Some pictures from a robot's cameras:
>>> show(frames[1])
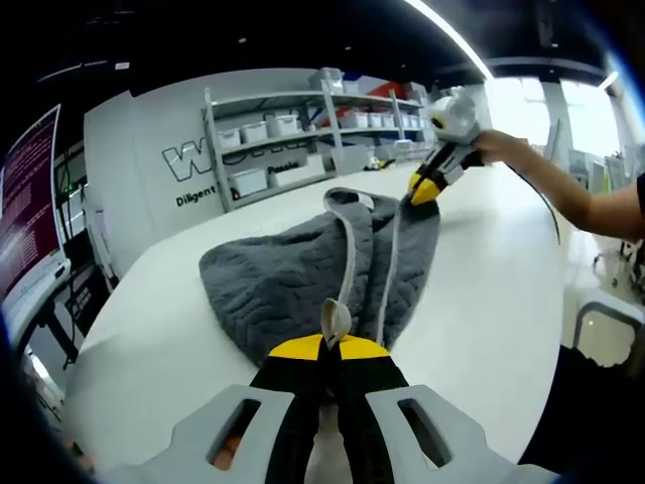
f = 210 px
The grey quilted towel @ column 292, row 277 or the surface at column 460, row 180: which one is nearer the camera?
the grey quilted towel @ column 292, row 277

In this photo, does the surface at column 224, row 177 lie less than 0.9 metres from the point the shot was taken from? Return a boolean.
false

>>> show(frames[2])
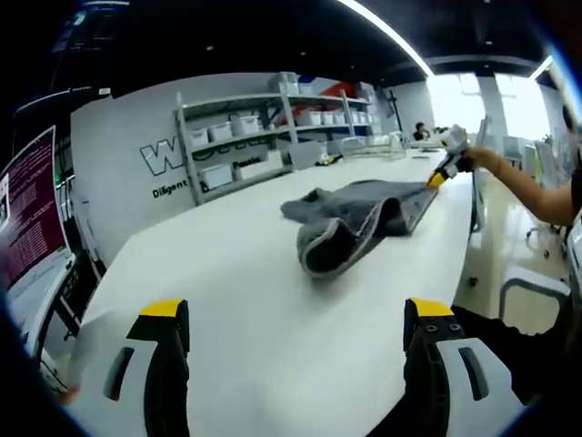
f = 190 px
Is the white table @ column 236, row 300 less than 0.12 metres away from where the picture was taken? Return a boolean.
false

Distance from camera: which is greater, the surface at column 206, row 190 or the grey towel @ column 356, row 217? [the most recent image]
the surface at column 206, row 190

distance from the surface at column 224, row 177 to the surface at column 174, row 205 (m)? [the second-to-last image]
roughly 0.87 metres

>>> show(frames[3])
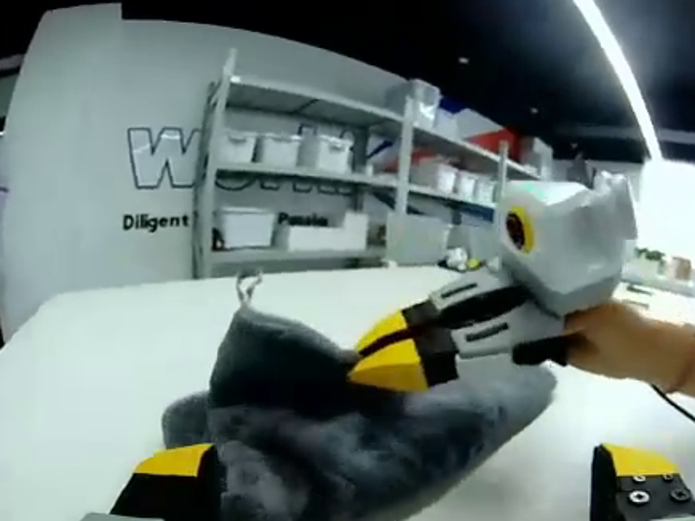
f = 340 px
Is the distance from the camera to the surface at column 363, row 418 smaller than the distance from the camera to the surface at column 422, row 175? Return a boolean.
true

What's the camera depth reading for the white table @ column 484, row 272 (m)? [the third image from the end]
roughly 0.18 metres

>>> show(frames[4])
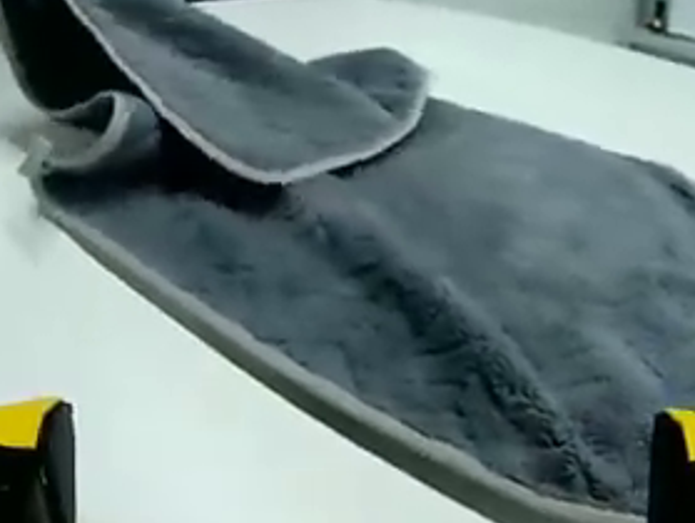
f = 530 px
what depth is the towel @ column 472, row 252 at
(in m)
roughly 0.24 metres

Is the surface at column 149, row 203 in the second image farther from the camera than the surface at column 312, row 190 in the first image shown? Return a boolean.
true

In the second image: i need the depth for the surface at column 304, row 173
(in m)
roughly 1.26 metres

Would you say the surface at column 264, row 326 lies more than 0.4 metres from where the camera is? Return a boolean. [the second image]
false

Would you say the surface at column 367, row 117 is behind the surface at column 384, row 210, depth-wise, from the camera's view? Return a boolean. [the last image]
true

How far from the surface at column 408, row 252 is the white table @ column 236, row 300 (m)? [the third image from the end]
roughly 0.25 metres

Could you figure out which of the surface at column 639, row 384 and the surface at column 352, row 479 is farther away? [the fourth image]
the surface at column 639, row 384

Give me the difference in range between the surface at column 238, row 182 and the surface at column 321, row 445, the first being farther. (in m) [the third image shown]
roughly 2.44 metres

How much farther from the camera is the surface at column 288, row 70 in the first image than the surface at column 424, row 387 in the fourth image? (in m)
2.47 metres

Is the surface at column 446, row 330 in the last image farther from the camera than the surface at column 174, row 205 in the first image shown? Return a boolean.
false

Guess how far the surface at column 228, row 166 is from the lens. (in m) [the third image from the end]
roughly 2.42 metres

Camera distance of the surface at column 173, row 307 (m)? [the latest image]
roughly 0.20 metres

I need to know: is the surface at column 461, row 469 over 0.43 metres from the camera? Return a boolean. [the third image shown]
false

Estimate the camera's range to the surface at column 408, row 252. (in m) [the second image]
roughly 0.24 metres

